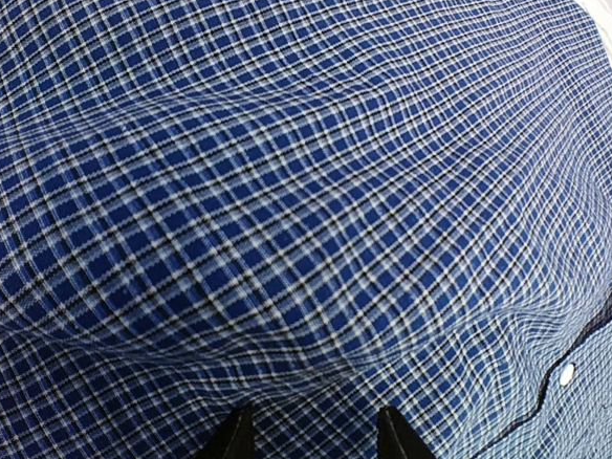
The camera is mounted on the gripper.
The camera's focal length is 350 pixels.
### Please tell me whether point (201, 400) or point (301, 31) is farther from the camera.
Point (301, 31)

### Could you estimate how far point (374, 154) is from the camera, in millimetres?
104 millimeters

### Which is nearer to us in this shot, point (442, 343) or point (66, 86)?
Point (66, 86)

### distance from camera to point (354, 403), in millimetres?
93 millimeters

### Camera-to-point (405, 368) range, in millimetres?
98 millimeters

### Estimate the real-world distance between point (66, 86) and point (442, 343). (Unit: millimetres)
137 millimeters

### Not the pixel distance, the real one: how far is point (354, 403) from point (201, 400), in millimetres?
43 millimeters

